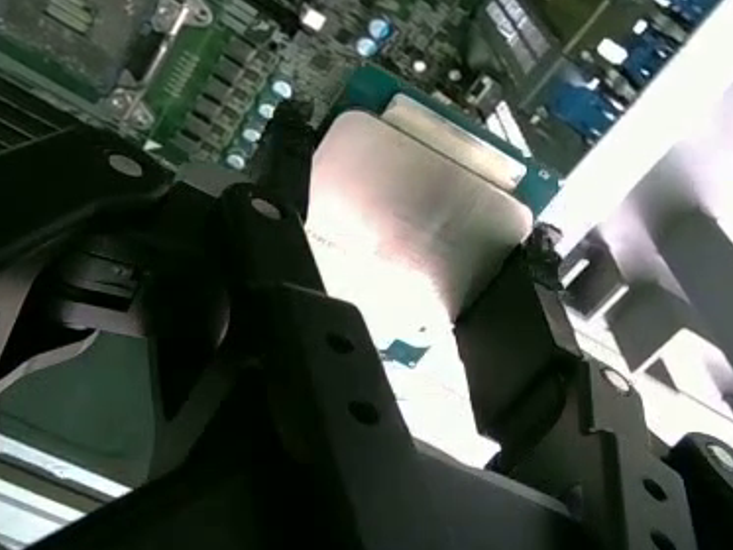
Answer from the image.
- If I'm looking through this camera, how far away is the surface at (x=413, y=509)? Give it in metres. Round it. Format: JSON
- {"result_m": 0.07}
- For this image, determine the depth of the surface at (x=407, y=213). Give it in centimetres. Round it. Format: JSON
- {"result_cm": 14}
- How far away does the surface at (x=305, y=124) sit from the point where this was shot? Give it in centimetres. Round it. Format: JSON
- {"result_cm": 14}
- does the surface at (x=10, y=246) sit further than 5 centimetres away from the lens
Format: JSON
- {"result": true}
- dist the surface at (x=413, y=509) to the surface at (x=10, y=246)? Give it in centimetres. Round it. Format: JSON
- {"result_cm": 5}
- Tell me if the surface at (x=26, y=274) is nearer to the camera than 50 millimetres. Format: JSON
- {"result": false}
